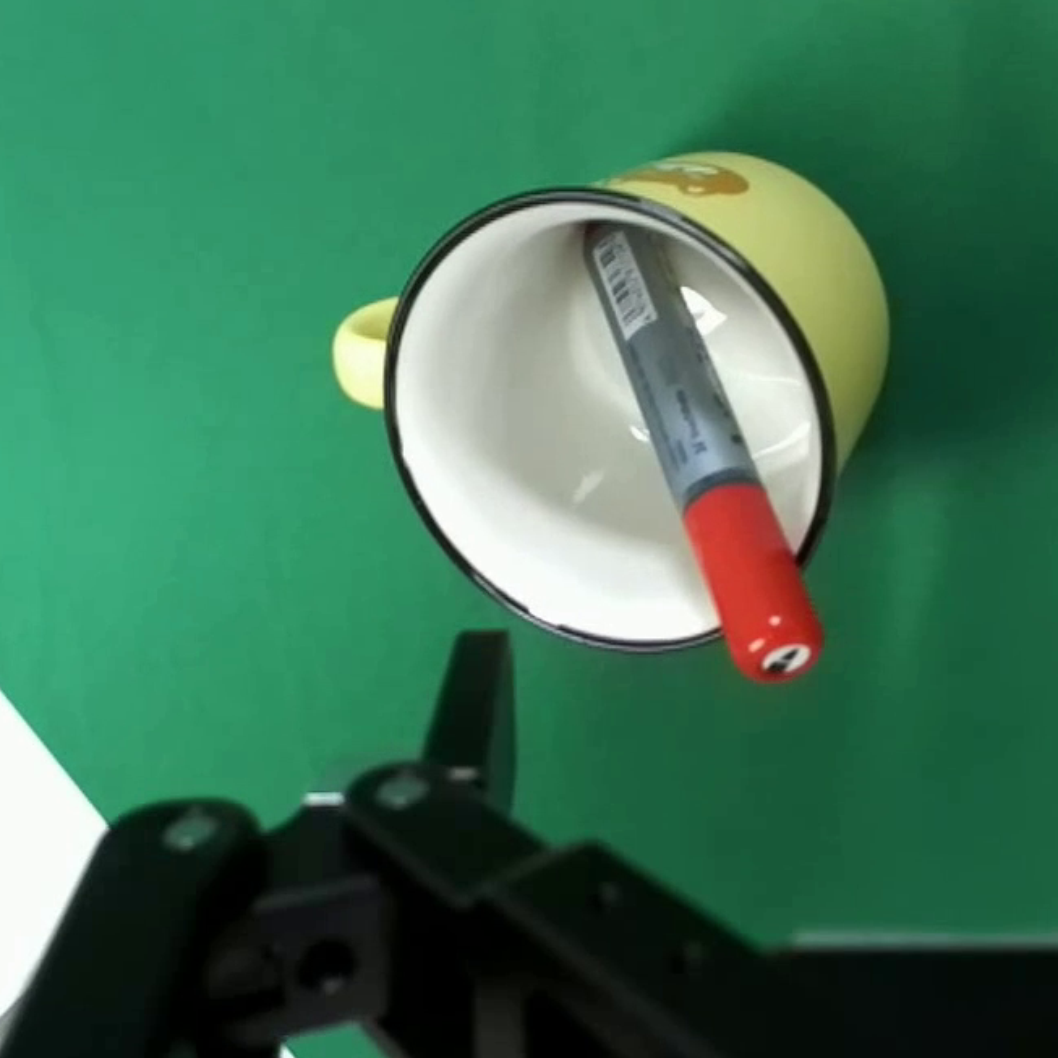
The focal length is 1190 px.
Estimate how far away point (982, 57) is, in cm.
25.8
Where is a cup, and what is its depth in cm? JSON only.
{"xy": [477, 355], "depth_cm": 26.0}
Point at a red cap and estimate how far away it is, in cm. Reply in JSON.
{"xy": [729, 520], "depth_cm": 22.4}
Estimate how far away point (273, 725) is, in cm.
44.9
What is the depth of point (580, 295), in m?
0.291
